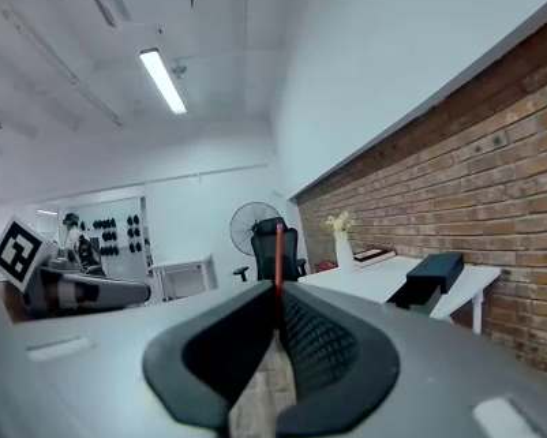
The point at (191, 137) has a depth from the camera of 341 centimeters.
Relative to the camera, the point at (392, 249) sits at a depth of 120 centimeters.
Weighing the point at (280, 78) against the point at (242, 123) for camera distance, the nearer is the point at (280, 78).
The distance of the point at (123, 217) from the point at (191, 137) is about 195 centimeters.
Measured from the camera, the point at (138, 205) is 335 centimeters away.
The point at (123, 217) has a depth from the camera of 333 centimeters.
